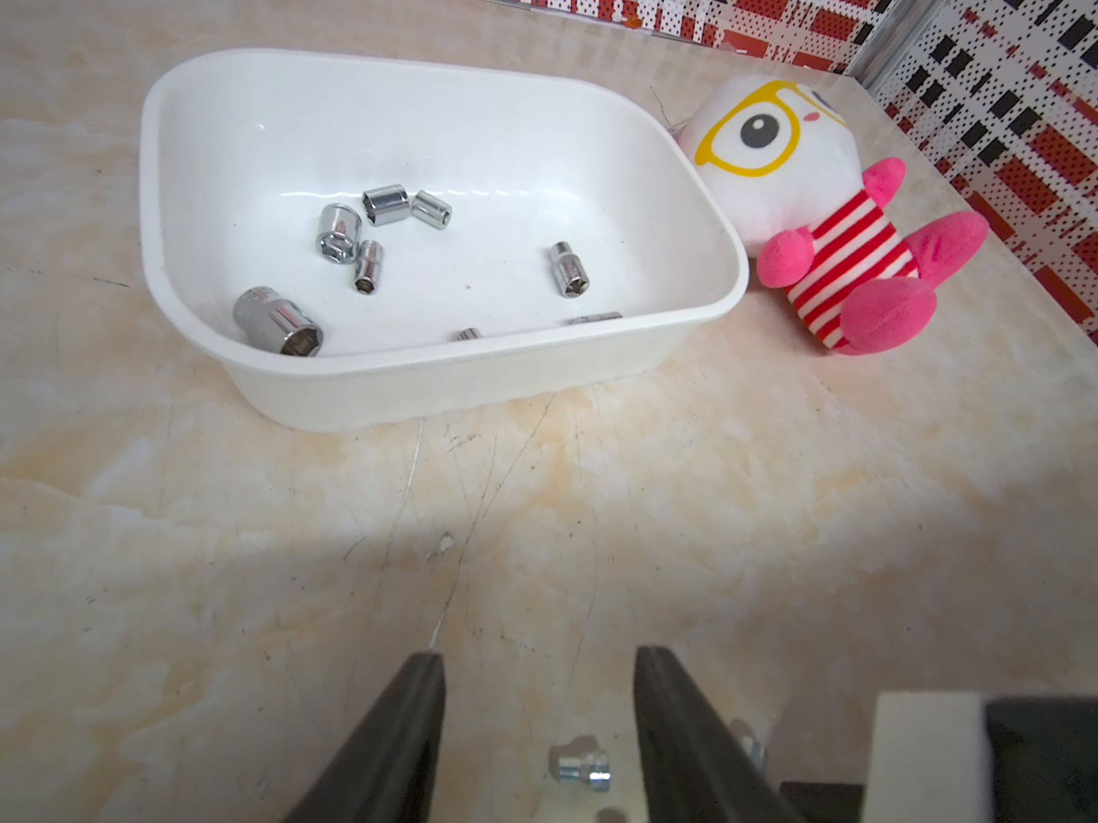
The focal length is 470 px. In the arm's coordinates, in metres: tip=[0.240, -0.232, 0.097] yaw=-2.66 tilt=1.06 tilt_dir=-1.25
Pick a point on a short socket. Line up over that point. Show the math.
Short socket: pixel (339, 222)
Spot straight below the gripper: (468, 697)
Gap right in the image ≈ -0.084 m
Gap up in the image ≈ 0.191 m
Image right, in the arm's axes = (cos(yaw), sin(yaw)) = (cos(-2.66), sin(-2.66)) = (-0.886, -0.463)
Image up, in the arm's axes = (-sin(yaw), cos(yaw)) = (0.463, -0.886)
Move = gap right × image right + gap up × image up = -0.084 × (-0.886, -0.463) + 0.191 × (0.463, -0.886) = (0.163, -0.130) m
Target = tip + move = (0.240, -0.232) + (0.163, -0.130) = (0.403, -0.362) m
Length of the move = √(0.163² + (-0.130)²) = 0.208 m
Lined up already (within 0.02 m)? 0.208 ≥ 0.02, so no
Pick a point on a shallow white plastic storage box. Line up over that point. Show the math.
Shallow white plastic storage box: pixel (274, 133)
Spot straight below the gripper: (468, 697)
Gap right in the image ≈ -0.118 m
Gap up in the image ≈ 0.219 m
Image right, in the arm's axes = (cos(yaw), sin(yaw)) = (cos(-2.66), sin(-2.66)) = (-0.886, -0.463)
Image up, in the arm's axes = (-sin(yaw), cos(yaw)) = (0.463, -0.886)
Move = gap right × image right + gap up × image up = -0.118 × (-0.886, -0.463) + 0.219 × (0.463, -0.886) = (0.206, -0.139) m
Target = tip + move = (0.240, -0.232) + (0.206, -0.139) = (0.446, -0.371) m
Length of the move = √(0.206² + (-0.139)²) = 0.249 m
Lined up already (within 0.02 m)? 0.249 ≥ 0.02, so no
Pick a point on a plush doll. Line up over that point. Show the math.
Plush doll: pixel (767, 145)
Spot straight below the gripper: (468, 697)
Gap right in the image ≈ 0.146 m
Gap up in the image ≈ 0.267 m
Image right, in the arm's axes = (cos(yaw), sin(yaw)) = (cos(-2.66), sin(-2.66)) = (-0.886, -0.463)
Image up, in the arm's axes = (-sin(yaw), cos(yaw)) = (0.463, -0.886)
Move = gap right × image right + gap up × image up = 0.146 × (-0.886, -0.463) + 0.267 × (0.463, -0.886) = (-0.006, -0.304) m
Target = tip + move = (0.240, -0.232) + (-0.006, -0.304) = (0.234, -0.536) m
Length of the move = √((-0.006)² + (-0.304)²) = 0.304 m
Lined up already (within 0.02 m)? 0.304 ≥ 0.02, so no
